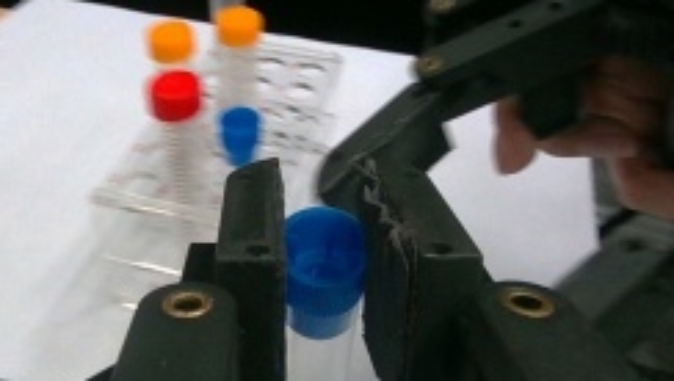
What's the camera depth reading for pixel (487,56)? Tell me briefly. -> 16.1 cm.
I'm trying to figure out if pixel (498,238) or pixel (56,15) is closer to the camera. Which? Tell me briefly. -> Pixel (498,238) is closer.
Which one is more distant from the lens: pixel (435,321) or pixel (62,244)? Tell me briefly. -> Farther: pixel (62,244)
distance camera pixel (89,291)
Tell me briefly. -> Close to 29.6 cm.
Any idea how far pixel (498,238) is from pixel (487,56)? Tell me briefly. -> That's roughly 20.9 cm.
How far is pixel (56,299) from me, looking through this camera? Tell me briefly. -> Somewhere near 29.0 cm.
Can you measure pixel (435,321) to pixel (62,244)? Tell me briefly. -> My estimate is 29.2 cm.
